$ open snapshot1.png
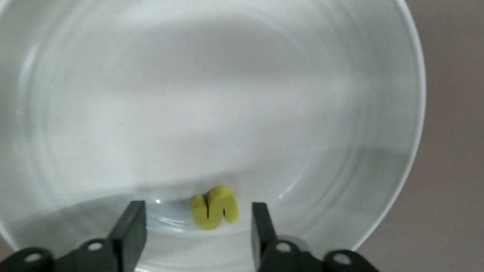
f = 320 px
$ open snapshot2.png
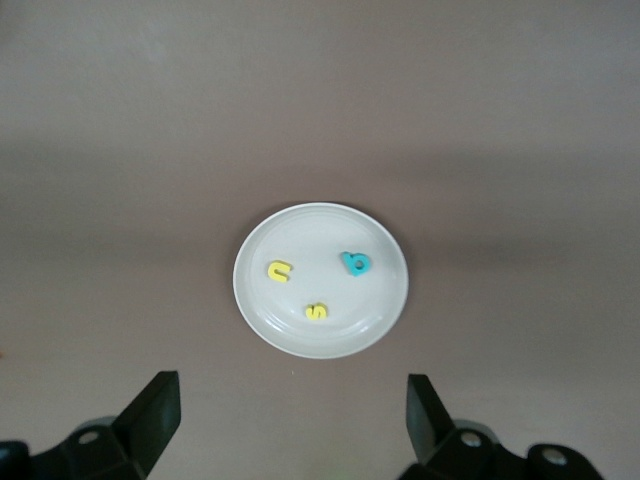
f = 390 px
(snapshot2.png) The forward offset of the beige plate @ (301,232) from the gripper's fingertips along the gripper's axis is 28.5 cm.
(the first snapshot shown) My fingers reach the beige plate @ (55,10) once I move 5.5 cm to the left, 10.0 cm up and 2.8 cm back.
